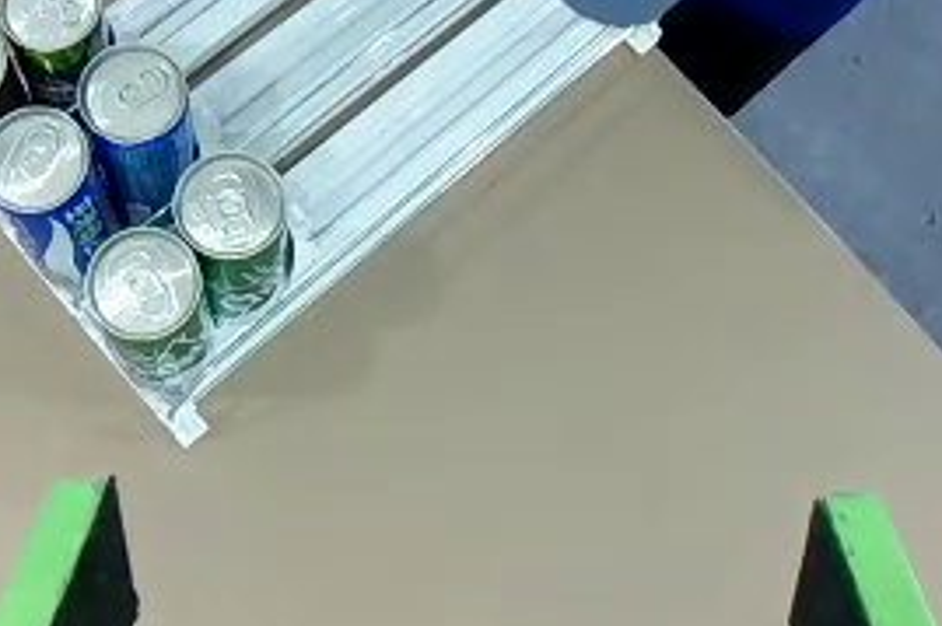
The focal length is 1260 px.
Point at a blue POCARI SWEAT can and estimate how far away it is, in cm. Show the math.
Position in the image: (36, 169)
Edge pixels: (9, 219), (89, 162)
Size in the image = sqrt((89 - 9)^2 + (219 - 162)^2) = 98 px
Real size ≈ 4.6 cm
Depth = focal length * real size / size in the image = 1260 * 4.6 / 98 = 59.1 cm
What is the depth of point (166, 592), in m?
0.630
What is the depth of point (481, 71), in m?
0.748
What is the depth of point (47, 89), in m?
0.633
